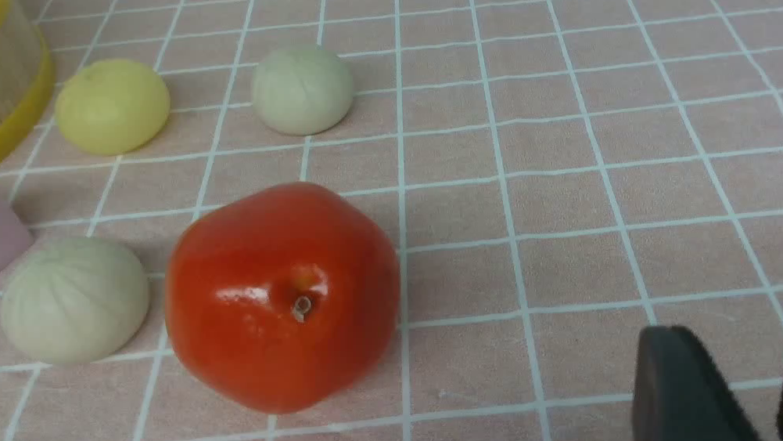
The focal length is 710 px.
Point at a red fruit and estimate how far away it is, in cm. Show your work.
Pixel: (284, 297)
Edge pixels: (173, 344), (394, 254)
Span in the image = √((394 − 173)² + (344 − 254)²) = 239 px
Physical span ≈ 7.6 cm
Distance = focal length × physical span ÷ span in the image = 710 × 7.6 ÷ 239 = 22.6 cm
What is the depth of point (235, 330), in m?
0.21
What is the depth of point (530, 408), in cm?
25.2
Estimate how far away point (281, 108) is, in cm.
35.8
